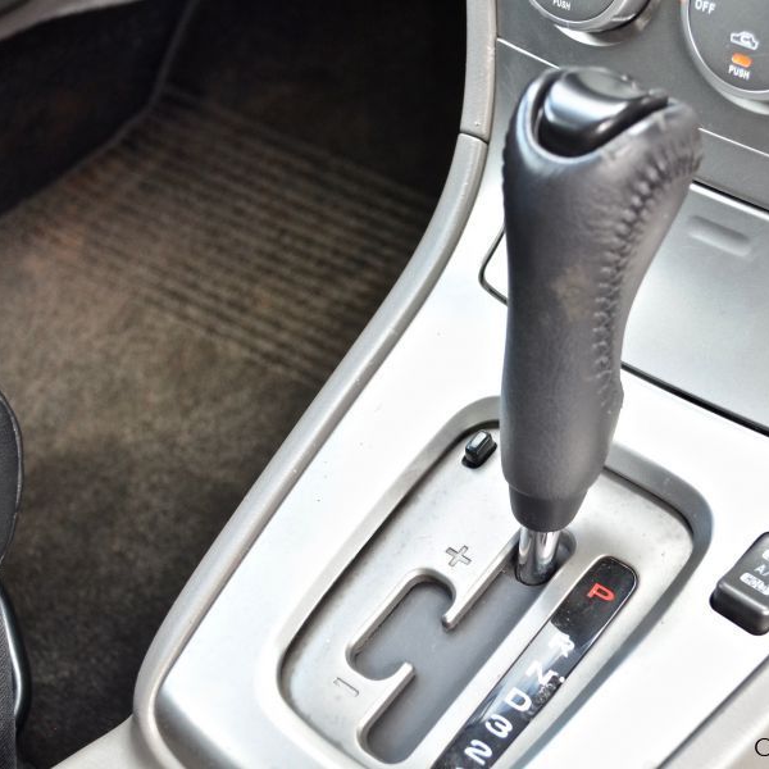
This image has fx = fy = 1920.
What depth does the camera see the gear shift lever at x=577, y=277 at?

57.9cm.

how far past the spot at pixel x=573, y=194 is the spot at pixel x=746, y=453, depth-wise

19.0cm.

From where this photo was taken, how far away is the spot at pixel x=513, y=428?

64.5cm.

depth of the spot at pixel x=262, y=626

74.8cm.

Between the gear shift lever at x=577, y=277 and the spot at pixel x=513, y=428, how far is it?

8.3cm.

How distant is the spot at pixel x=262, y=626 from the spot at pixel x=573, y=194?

26.6cm.

